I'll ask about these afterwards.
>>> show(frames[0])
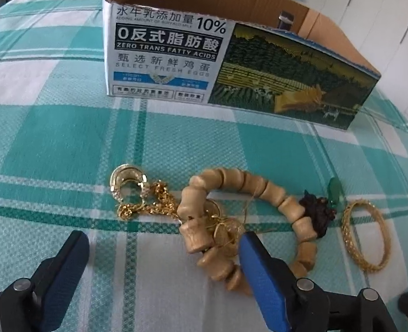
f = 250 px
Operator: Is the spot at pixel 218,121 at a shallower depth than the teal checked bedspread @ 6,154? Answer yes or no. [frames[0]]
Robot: No.
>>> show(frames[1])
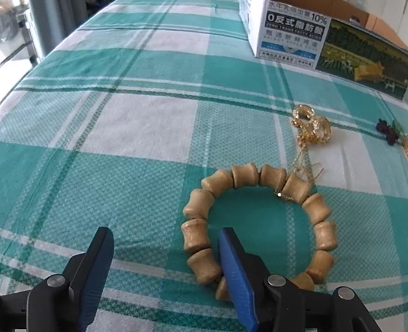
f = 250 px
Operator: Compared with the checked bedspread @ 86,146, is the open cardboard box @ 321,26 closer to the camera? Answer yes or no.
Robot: No.
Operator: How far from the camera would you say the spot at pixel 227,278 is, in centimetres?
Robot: 10.2
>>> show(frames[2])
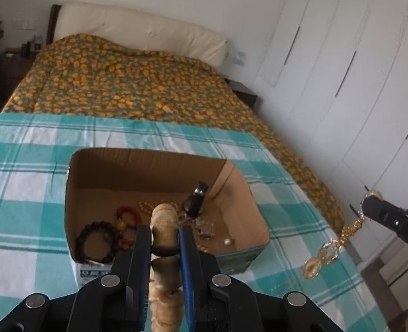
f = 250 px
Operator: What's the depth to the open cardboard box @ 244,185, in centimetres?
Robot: 43.8
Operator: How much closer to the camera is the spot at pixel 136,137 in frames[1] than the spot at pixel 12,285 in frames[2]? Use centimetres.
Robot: 4.6
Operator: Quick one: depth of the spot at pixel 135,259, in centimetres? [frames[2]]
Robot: 8.2
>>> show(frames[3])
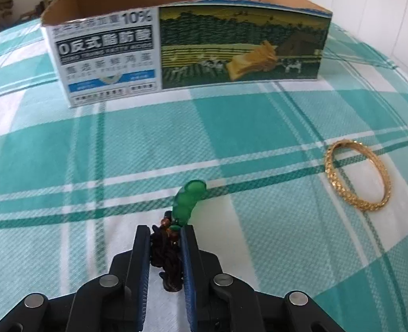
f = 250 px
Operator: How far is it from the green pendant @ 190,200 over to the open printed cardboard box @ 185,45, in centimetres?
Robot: 12.9
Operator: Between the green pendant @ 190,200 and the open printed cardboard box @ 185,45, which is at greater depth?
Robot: open printed cardboard box
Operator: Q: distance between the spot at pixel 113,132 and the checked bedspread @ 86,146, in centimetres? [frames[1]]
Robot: 2.4
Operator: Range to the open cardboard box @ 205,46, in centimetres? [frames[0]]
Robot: 16.5
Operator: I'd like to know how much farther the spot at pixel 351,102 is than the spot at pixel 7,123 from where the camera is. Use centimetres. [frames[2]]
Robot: 138.2
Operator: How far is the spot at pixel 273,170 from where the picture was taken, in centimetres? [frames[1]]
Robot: 15.0
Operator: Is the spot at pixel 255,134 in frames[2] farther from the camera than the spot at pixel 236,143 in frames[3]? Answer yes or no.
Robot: Yes.
